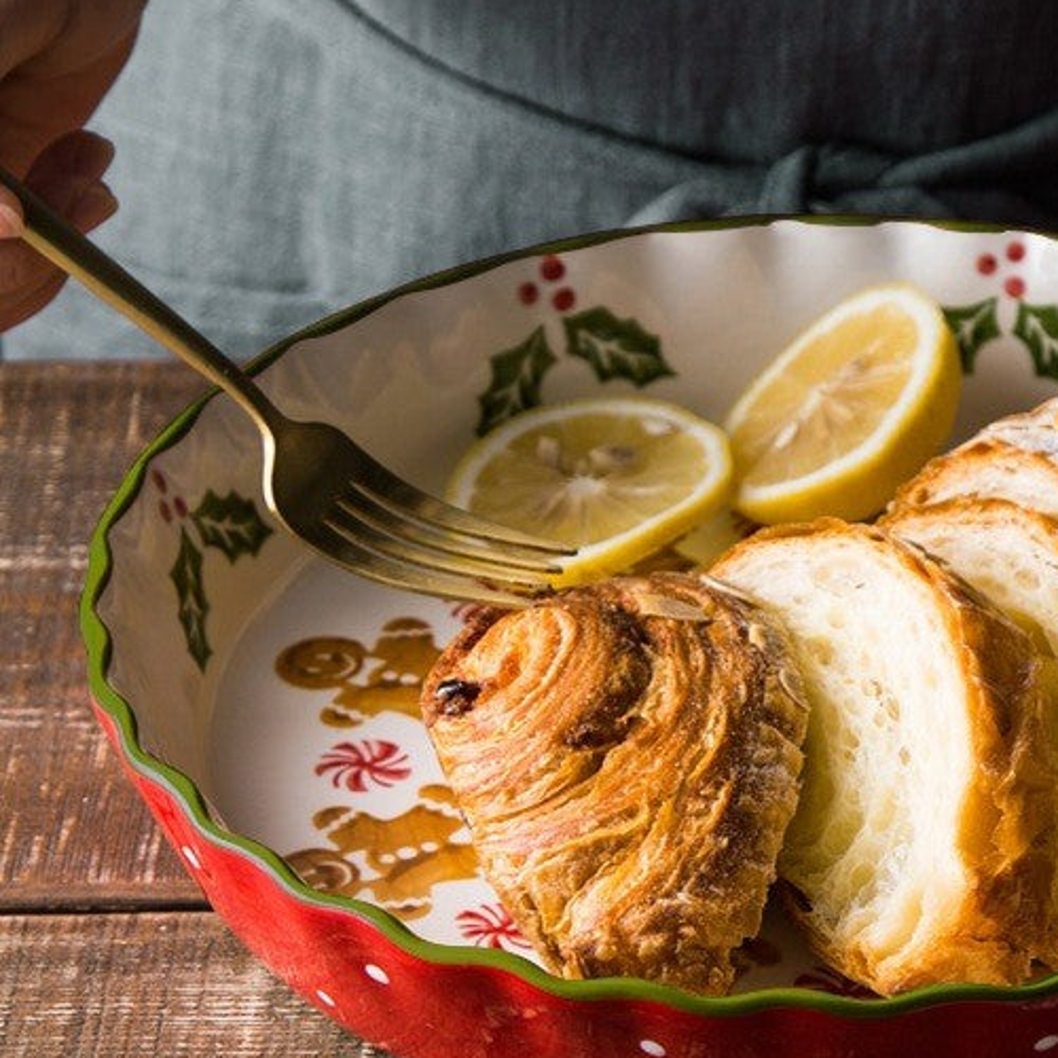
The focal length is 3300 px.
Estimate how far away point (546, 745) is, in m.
0.532
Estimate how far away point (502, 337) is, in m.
0.670
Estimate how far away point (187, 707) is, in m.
0.592
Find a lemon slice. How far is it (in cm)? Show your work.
Position in the image: (597, 477)
Edges: (449, 483), (728, 472)
Size in pixels = sqrt((728 - 449)^2 + (483 - 472)^2) = 279 px
True size: about 5.5 cm
Distance from the camera = focal length * true size / size in pixels = 3300 * 5.5 / 279 = 65.1 cm
